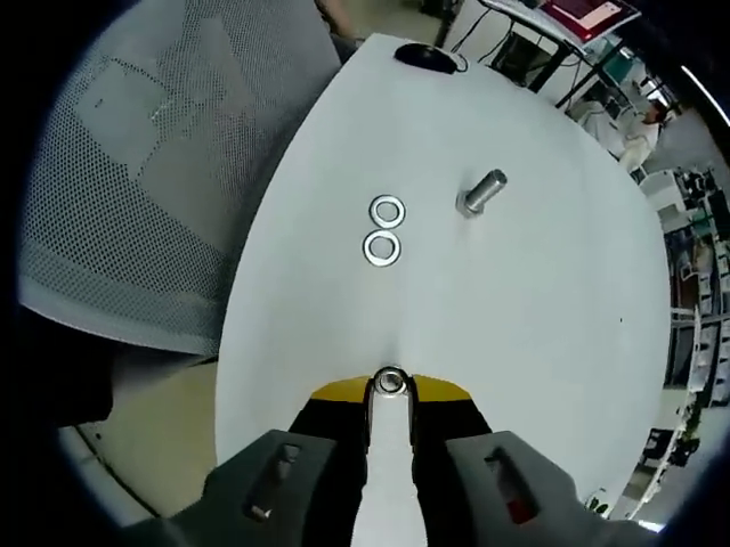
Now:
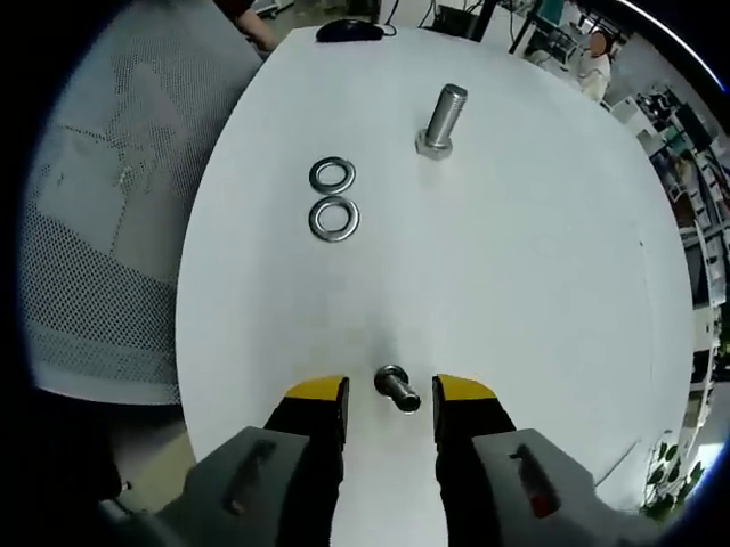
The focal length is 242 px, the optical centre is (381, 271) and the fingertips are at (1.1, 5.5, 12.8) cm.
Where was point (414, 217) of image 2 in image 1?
[439, 263]
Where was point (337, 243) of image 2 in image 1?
[378, 268]
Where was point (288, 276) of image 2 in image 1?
[337, 283]
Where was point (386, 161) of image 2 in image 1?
[430, 210]
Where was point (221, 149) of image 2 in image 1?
[294, 151]
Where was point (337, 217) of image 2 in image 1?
[383, 248]
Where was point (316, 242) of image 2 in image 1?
[363, 262]
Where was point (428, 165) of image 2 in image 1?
[461, 223]
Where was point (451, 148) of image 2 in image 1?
[482, 214]
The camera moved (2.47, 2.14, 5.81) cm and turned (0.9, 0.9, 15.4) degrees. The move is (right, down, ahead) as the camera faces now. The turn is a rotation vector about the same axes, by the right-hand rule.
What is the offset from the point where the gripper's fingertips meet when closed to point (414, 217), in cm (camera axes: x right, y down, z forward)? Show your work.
Same point in image 1: (439, 263)
Lens distortion: small
Without the rotation = (439, 263) rotated by (-0.9, -0.9, -15.4) degrees = (431, 252)
Shift in y = 252 - 217 = 35 px
Pixels from centre = 252 - 271 = -19 px
Depth = (focal length * move down - pixels from centre * move ahead) / shift = (242 * 2.14 - (-19) * 5.81) / 35 = (517.88 - (-110.39)) / 35 = 628.27 / 35 = 18.0 cm
Right of the camera ~ 2.5 cm
Down from the camera ~ -4.2 cm
Offset = (right, down, depth) - fingertips = (2.5, -4.2, 18.0) - (1.1, 5.5, 12.8) = (1.4, -9.7, 5.2) cm
If I closed now, would that point be between the fingertips? no
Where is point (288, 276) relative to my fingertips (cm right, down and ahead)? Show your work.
Same point in image 1: (337, 283)
Lens distortion: too large to triangulate
Depth by eye ~ 15.4 cm
Right of the camera ~ -6.3 cm
Down from the camera ~ 0.3 cm
Offset = (right, down, depth) - fingertips = (-6.3, 0.3, 15.4) - (1.1, 5.5, 12.8) = (-7.4, -5.2, 2.6) cm
If I closed now, would that point be between the fingertips? no
